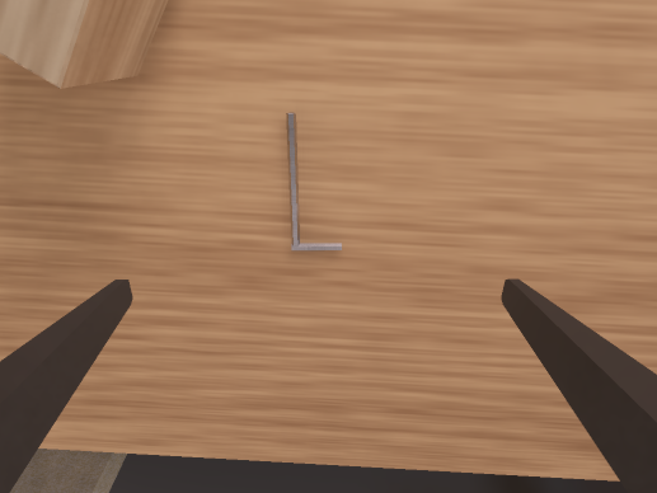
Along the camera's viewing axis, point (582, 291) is 7.6 in out.
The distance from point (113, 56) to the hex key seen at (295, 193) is 3.2 in.
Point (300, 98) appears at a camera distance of 5.8 in.
